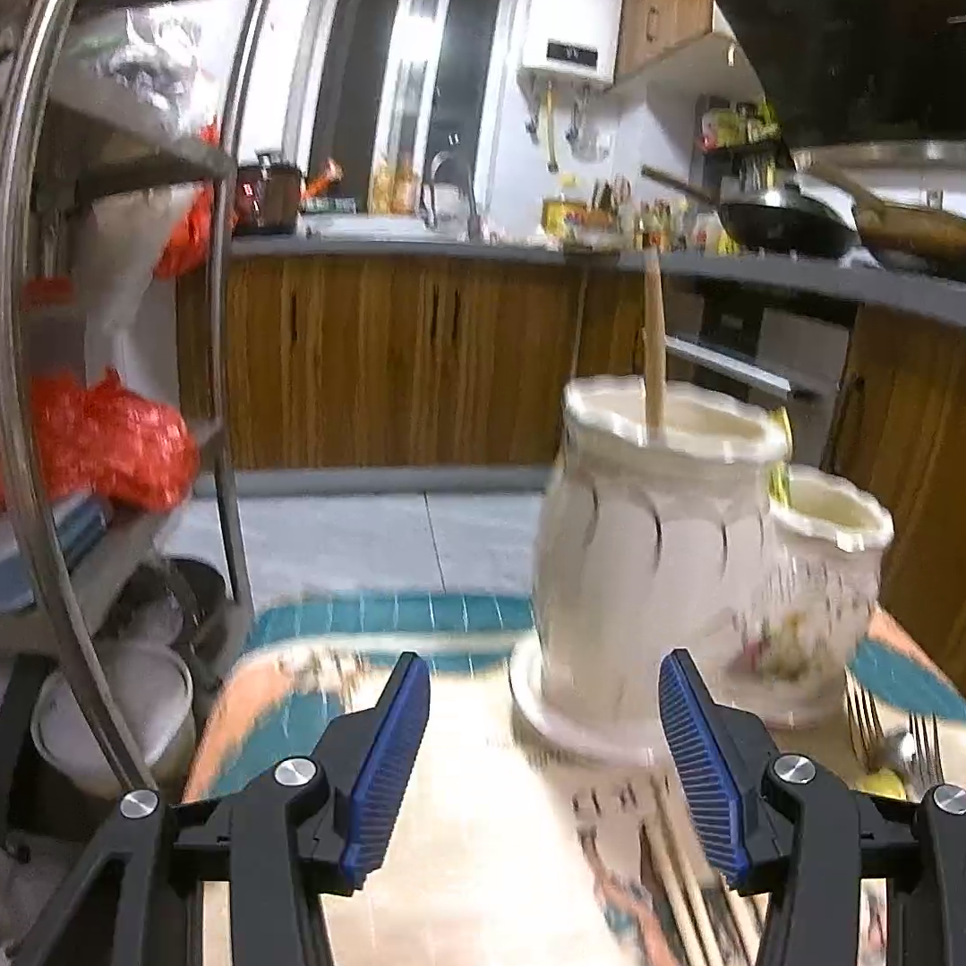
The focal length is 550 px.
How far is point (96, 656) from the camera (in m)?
0.35
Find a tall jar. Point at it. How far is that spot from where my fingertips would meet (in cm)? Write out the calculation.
Where the fingertips would meet: at (538, 676), depth: about 13.1 cm
Tall jar: at (658, 536), depth: about 17.7 cm
Forward = object depth - fingertip depth = 17.7 - 13.1 = 4.6 cm
Right of the fingertips: about 3.9 cm
Down from the fingertips: about -3.3 cm
Total distance = sqrt(forward^2 + right^2 + down^2) = sqrt(4.6^2 + 3.9^2 + (-3.3)^2) = 6.9 cm
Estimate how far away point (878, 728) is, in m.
0.26
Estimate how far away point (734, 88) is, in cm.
132.1
